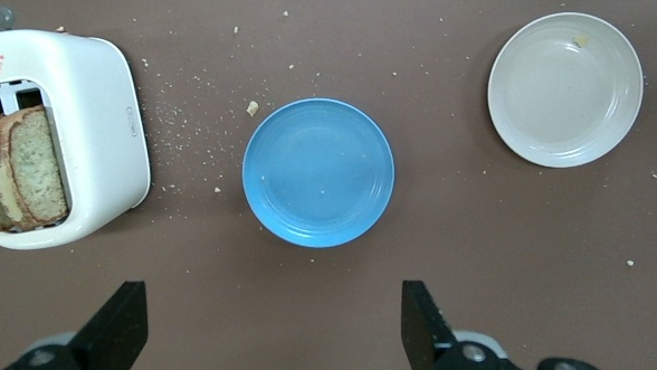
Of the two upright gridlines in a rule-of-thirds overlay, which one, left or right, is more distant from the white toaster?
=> Right
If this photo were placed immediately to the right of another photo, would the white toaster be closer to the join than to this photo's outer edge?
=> Yes
